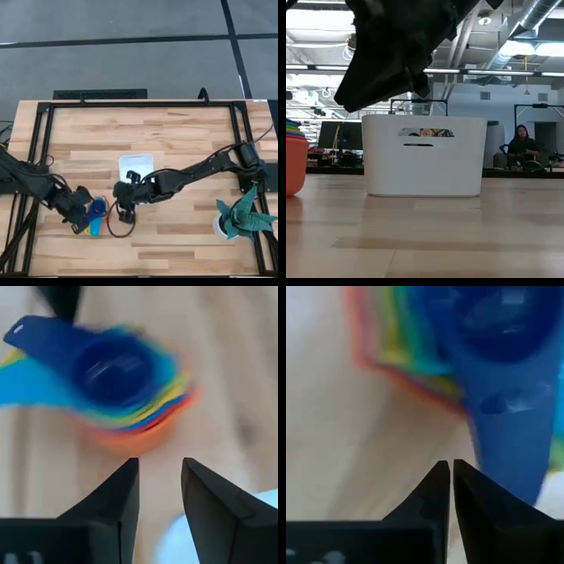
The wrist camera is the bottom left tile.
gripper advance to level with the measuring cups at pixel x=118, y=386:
58 mm
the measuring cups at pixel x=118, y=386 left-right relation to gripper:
left
